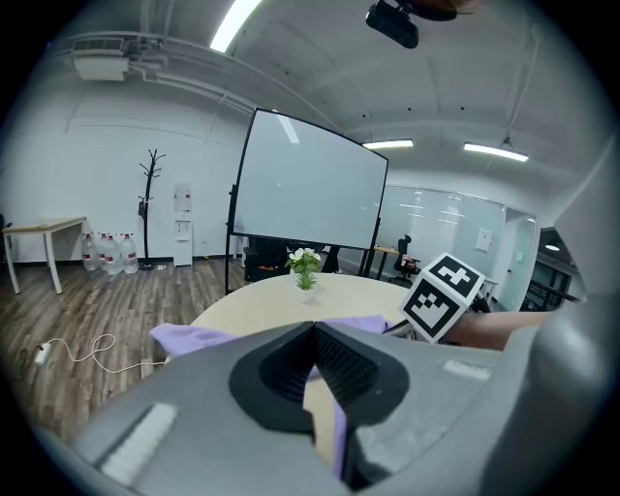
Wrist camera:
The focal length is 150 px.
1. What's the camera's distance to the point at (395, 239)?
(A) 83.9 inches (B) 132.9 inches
(B)
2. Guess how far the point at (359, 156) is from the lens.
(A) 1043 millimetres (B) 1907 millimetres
(A)
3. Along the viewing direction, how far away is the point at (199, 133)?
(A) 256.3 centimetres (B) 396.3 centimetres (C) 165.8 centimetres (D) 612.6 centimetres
(C)
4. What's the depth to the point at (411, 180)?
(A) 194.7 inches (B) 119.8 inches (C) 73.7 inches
(B)
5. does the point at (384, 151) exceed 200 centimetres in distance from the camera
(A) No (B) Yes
(B)
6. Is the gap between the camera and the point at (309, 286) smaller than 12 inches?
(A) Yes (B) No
(B)
